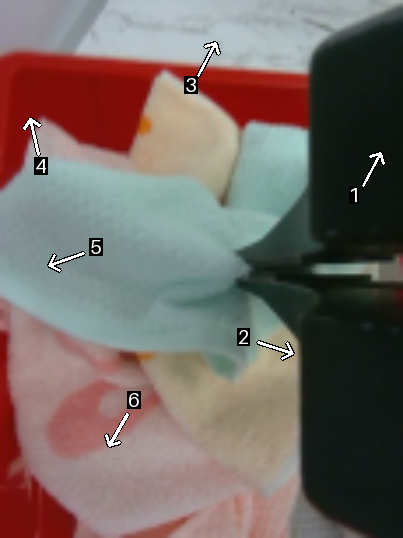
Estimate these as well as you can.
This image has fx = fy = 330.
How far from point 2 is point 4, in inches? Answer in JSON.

{"value_in": 8.0}

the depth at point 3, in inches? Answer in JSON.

{"value_in": 12.9}

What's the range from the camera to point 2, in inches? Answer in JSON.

{"value_in": 6.0}

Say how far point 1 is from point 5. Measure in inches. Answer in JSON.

{"value_in": 5.0}

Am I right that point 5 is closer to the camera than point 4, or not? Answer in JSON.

{"value": true}

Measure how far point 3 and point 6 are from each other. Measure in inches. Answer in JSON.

{"value_in": 14.1}

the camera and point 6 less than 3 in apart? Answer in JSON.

{"value": false}

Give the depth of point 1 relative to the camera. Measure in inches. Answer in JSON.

{"value_in": 1.2}

